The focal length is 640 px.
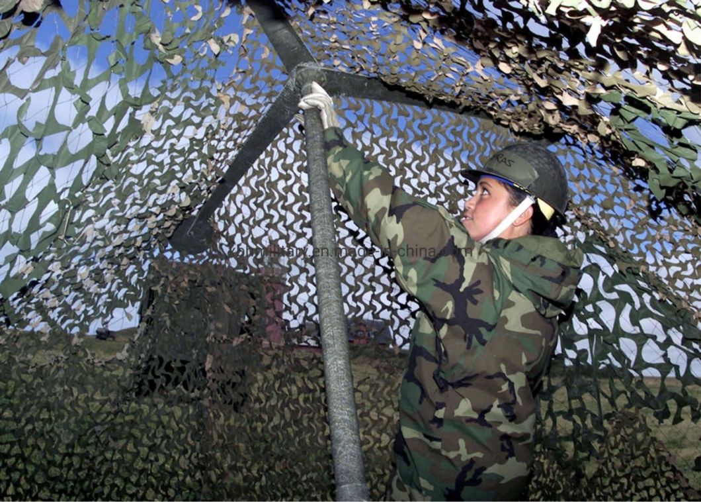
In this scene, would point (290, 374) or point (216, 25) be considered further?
point (290, 374)

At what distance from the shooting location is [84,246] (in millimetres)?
2783

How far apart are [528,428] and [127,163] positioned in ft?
5.82

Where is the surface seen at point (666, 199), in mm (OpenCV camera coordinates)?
(1153, -190, 2338)

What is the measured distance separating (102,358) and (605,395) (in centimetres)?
230

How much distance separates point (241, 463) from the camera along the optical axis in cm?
296

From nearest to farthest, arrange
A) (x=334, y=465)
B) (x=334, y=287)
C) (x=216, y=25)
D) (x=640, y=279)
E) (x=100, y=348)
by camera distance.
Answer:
(x=334, y=465), (x=334, y=287), (x=216, y=25), (x=640, y=279), (x=100, y=348)

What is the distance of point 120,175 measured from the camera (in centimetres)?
256

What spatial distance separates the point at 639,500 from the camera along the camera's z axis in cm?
264

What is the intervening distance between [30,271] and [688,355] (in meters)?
2.51

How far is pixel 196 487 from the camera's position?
2994mm

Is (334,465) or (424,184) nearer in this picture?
(334,465)

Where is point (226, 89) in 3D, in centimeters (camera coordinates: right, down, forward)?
(-49, -64, 254)

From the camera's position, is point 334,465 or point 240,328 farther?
point 240,328

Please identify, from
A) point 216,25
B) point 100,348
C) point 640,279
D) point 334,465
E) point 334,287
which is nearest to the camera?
point 334,465

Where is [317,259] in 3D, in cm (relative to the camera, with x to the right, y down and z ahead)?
(-9, 2, 181)

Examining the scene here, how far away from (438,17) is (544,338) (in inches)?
37.4

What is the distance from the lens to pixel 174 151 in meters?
2.68

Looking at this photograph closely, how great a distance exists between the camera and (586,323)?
2695 mm

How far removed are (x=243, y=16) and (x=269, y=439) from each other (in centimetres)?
176

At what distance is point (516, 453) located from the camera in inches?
65.6

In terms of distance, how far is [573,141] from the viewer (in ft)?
8.45

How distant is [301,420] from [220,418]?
0.42 meters
